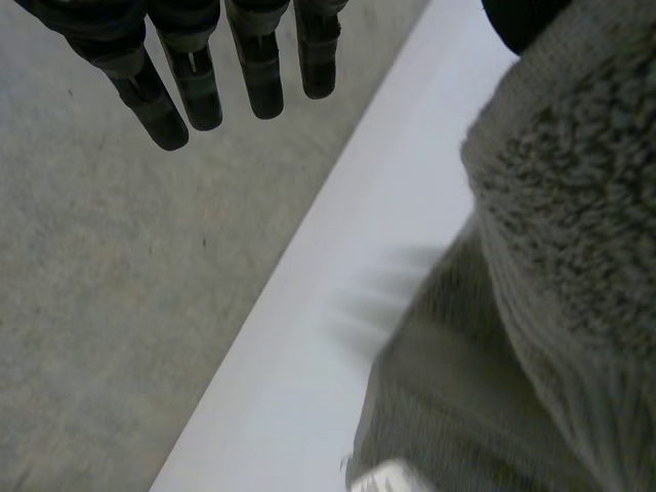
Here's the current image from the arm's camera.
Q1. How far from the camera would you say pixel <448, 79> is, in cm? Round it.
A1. Approx. 41 cm

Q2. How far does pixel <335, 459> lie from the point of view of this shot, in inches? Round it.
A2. Approx. 9 in

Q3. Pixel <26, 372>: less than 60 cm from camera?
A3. Yep

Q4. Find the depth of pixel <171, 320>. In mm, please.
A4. Approx. 511 mm

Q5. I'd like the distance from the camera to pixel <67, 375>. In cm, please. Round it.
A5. Approx. 47 cm

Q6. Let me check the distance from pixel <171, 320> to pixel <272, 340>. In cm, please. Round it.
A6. Approx. 16 cm

